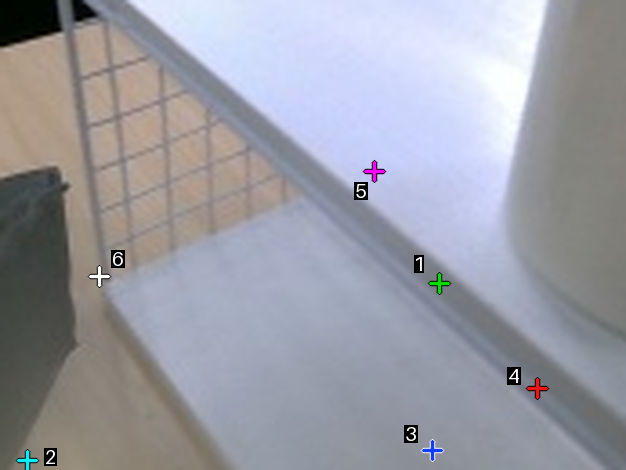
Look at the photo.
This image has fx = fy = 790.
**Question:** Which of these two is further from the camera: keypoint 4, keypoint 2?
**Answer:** Keypoint 2.

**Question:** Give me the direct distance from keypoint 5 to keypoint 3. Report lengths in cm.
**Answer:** 19.4cm.

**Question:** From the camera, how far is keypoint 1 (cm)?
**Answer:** 17.9cm.

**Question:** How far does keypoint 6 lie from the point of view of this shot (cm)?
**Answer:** 44.9cm.

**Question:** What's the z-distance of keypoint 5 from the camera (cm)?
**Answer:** 20.1cm.

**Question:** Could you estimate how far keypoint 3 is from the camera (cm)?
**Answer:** 35.6cm.

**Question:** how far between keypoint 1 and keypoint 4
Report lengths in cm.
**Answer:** 3.0cm.

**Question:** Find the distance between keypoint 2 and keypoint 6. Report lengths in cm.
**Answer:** 11.7cm.

